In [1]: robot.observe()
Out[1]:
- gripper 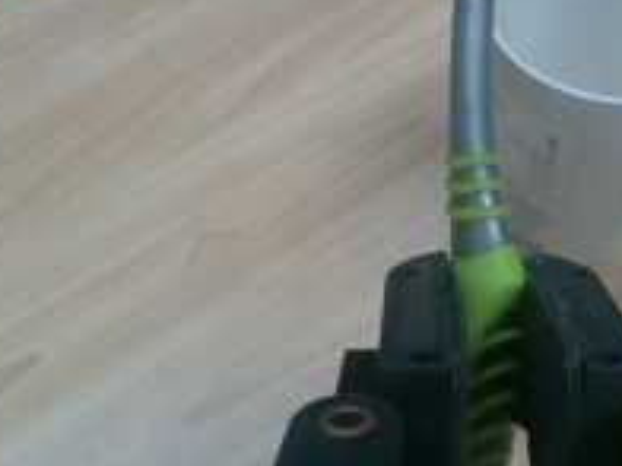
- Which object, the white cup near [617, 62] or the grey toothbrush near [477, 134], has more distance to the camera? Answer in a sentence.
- The white cup is further away.
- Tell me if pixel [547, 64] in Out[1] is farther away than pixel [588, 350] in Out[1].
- Yes
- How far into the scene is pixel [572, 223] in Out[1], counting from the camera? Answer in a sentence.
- It's roughly 22.0cm from the lens.
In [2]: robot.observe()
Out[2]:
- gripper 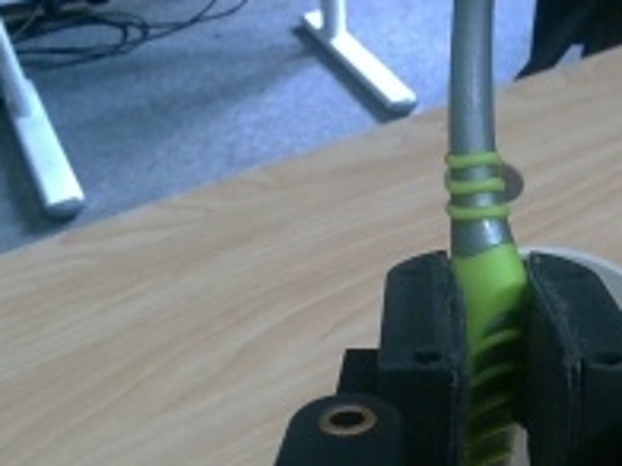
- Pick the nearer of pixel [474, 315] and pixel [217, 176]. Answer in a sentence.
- It looks like pixel [474, 315] is nearer.
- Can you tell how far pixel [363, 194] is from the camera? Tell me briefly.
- Roughly 41.8cm.
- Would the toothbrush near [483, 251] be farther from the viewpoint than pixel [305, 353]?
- No
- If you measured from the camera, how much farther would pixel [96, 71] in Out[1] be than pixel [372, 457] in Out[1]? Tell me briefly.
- 26.9cm farther.
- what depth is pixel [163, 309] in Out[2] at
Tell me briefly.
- Depth: 35.9cm.
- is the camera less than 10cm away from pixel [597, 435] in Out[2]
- Yes
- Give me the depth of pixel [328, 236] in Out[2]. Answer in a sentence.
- I'd say 39.2cm.
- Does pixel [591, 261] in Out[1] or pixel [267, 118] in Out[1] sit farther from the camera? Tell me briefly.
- Pixel [267, 118] in Out[1].
